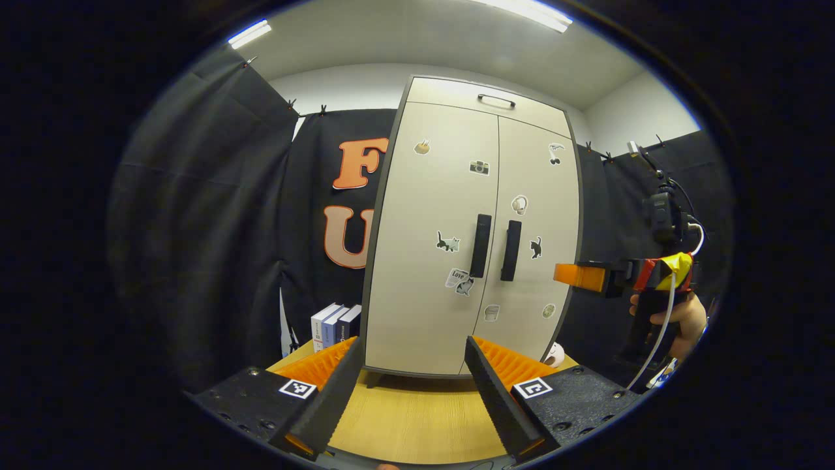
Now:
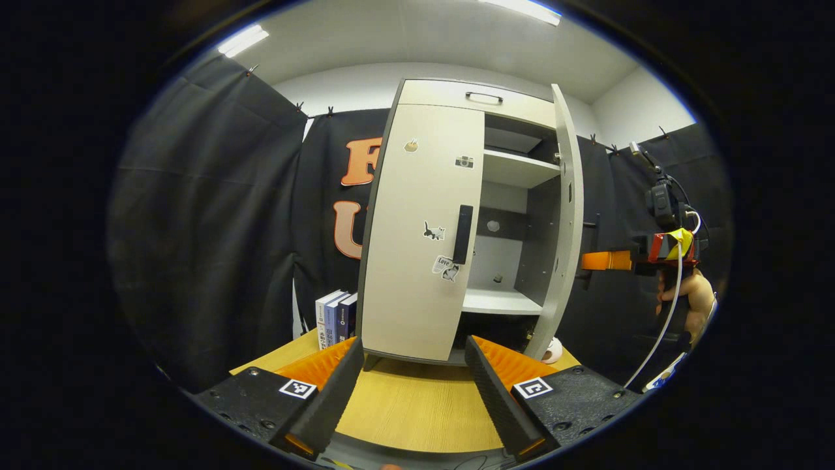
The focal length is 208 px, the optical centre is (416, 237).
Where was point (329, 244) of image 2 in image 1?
[318, 252]
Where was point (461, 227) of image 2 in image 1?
[479, 238]
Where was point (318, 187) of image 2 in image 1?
[307, 190]
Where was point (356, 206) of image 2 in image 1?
[349, 211]
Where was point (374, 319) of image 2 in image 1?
[379, 333]
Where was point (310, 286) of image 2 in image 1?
[297, 296]
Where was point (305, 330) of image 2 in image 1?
[295, 342]
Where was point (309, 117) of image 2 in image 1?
[300, 116]
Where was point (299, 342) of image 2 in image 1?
[293, 358]
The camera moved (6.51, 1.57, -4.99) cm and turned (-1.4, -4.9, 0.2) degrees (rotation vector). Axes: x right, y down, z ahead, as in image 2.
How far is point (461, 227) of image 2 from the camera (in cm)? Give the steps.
Same point in image 1: (479, 238)
Lens distortion: small
With the camera's turn undone = (479, 238) rotated by (1.4, 4.9, -0.2) degrees = (499, 233)
Parallax in x = 499 − 461 = 38 px
Pixels from centre = 499 − 416 = 83 px
Depth = (focal length × move right − pixels from centre × move ahead) ÷ parallax = (208 × 6.51 − 83 × (-4.99)) ÷ 38 = (1354.08 − (-414.17)) ÷ 38 = 1768.25 ÷ 38 = 46.5 cm
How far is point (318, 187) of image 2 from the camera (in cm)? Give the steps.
Same point in image 1: (307, 190)
Lens distortion: too large to triangulate
Depth by eye ≈ 106.0 cm
